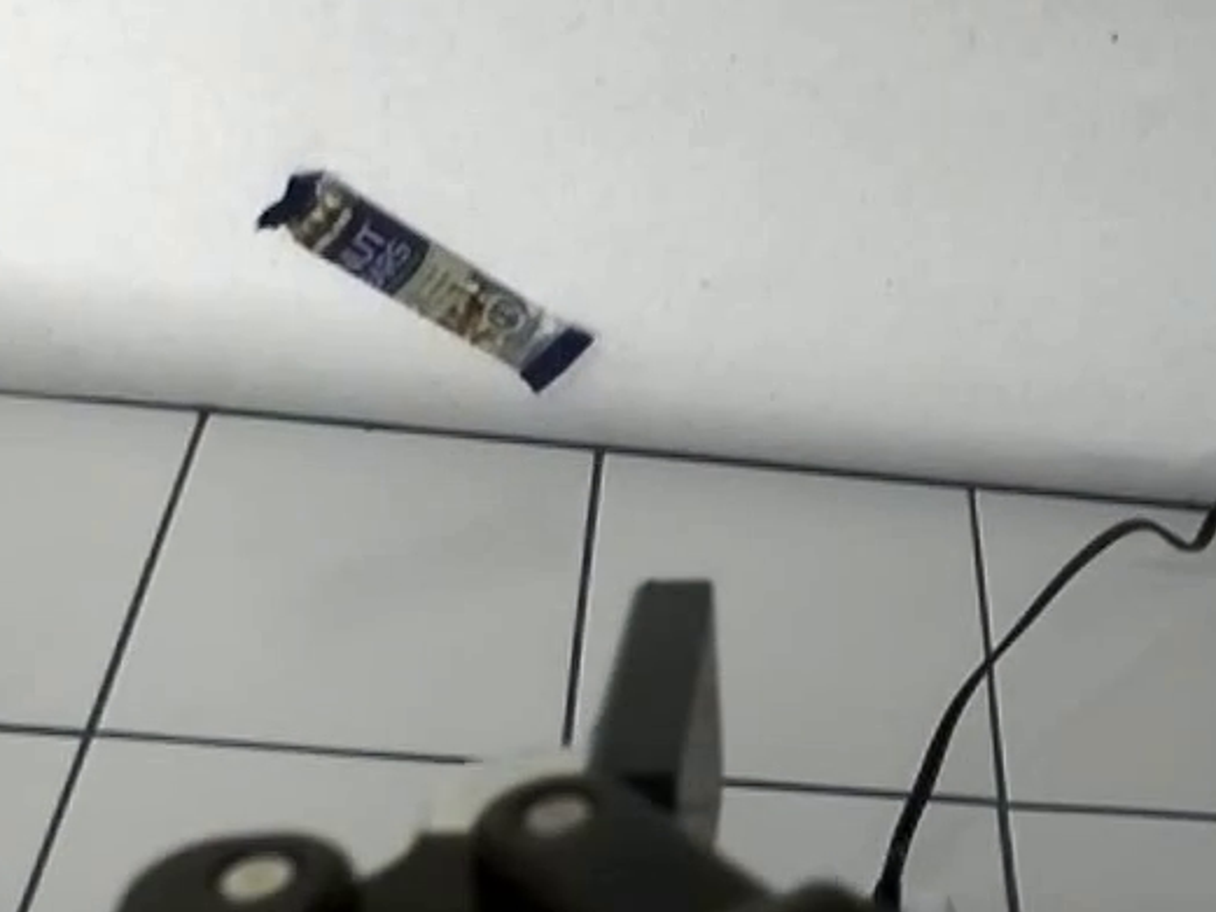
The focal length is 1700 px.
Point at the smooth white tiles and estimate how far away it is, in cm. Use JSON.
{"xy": [346, 591], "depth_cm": 80.9}
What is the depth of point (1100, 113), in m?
0.770
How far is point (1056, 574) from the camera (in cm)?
89.3
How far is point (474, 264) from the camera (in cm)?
81.9
